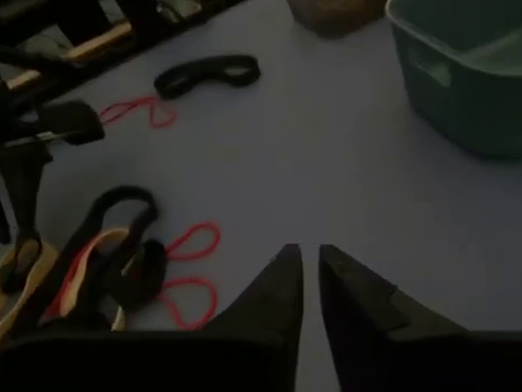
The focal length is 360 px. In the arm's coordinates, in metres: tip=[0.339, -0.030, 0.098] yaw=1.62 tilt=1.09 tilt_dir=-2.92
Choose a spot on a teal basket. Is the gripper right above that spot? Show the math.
Teal basket: pixel (511, 47)
Where the gripper would land: (365, 359)
Offset right in the picture ~ 0.164 m
Offset up in the picture ~ 0.242 m
Picture right, in the arm's axes = (cos(yaw), sin(yaw)) = (cos(1.62), sin(1.62)) = (-0.049, 0.999)
Picture up, in the arm's axes = (-sin(yaw), cos(yaw)) = (-0.999, -0.049)
Move = offset right * picture right + offset up * picture up = 0.164 * (-0.049, 0.999) + 0.242 * (-0.999, -0.049) = (-0.250, 0.152) m
Goal = tip + move = (0.339, -0.030) + (-0.250, 0.152) = (0.089, 0.122) m
Distance to move = sqrt((-0.250)**2 + 0.152**2) = 0.293 m
Lined up (within 0.02 m)? 0.293 >= 0.02, so no
